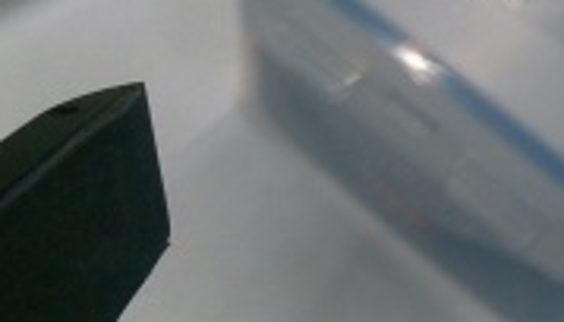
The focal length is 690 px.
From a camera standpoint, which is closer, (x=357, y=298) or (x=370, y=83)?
(x=370, y=83)

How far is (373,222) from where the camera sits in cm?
17.8

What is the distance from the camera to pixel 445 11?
0.400ft

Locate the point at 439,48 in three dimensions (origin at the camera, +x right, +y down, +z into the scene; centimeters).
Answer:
(2.8, -2.0, 11.8)

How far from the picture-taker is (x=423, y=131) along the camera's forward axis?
121 mm

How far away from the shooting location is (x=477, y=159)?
0.372 ft

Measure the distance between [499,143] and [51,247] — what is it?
0.225 ft

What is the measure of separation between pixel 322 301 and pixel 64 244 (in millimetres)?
96

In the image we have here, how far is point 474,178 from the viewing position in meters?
0.12

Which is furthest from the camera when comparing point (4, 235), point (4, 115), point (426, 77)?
point (4, 115)

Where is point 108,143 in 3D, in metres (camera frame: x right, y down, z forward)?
(-0.019, -0.002, 0.086)

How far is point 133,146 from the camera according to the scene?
0.09 metres

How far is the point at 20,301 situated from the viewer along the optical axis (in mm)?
73

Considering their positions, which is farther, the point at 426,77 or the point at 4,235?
the point at 426,77

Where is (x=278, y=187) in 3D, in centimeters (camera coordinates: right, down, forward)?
(0.0, 0.7, 18.2)

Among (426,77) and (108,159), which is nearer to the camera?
(108,159)

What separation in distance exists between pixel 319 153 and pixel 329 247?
0.090 feet

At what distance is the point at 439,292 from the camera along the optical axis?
0.17 meters

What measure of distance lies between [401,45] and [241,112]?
8.0cm

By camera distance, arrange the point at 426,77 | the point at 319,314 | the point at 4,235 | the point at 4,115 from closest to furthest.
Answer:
the point at 4,235, the point at 426,77, the point at 319,314, the point at 4,115

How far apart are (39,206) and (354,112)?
69 millimetres

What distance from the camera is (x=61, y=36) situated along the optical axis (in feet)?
0.66
